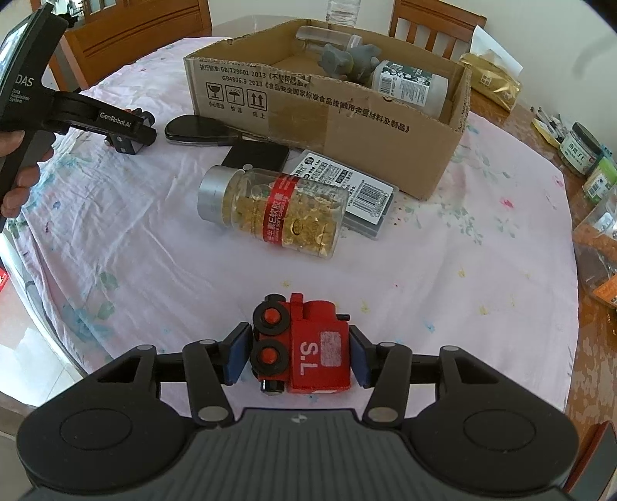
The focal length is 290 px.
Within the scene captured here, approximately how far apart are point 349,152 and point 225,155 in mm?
112

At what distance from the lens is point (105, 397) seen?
0.175 ft

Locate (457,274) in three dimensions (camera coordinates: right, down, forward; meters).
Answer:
(0.119, 0.007, 0.193)

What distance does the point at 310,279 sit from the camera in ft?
0.609

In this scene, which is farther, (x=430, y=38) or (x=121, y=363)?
(x=430, y=38)

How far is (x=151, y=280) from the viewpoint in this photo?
0.179m

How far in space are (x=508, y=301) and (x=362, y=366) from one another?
6.48 inches

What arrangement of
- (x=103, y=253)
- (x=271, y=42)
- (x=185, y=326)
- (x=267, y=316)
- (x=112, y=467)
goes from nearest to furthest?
(x=112, y=467)
(x=267, y=316)
(x=185, y=326)
(x=103, y=253)
(x=271, y=42)

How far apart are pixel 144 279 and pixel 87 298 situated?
51 mm

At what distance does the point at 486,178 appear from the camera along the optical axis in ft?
0.833

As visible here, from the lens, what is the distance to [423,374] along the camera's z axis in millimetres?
87

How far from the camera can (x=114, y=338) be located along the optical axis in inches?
6.15

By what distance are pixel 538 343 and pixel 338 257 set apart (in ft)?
0.602

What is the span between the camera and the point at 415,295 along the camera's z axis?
18.4cm

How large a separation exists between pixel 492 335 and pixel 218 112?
1.010ft

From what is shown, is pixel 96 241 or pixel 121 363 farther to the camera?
pixel 96 241

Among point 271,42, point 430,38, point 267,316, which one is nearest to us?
point 267,316

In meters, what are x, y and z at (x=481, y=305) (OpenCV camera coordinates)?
(0.135, 0.030, 0.181)

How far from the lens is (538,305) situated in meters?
0.183

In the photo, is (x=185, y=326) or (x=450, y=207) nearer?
(x=185, y=326)

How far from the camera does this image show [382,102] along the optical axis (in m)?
0.169

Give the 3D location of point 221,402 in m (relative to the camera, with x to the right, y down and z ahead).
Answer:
(-0.019, 0.033, 0.062)

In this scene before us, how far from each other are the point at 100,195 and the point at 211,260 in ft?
0.473
